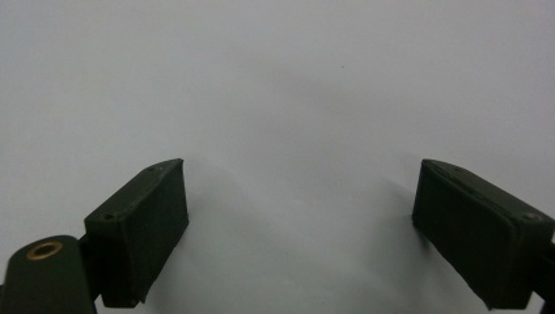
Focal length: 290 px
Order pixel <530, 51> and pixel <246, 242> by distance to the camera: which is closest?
Pixel <246, 242>
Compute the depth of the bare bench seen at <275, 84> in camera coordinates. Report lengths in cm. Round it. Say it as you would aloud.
Thirteen centimetres
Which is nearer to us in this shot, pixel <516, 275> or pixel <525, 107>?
Pixel <516, 275>
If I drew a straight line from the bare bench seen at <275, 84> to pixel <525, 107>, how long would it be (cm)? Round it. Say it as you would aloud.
Eleven centimetres
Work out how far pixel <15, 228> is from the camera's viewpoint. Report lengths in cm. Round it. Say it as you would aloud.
Ten centimetres
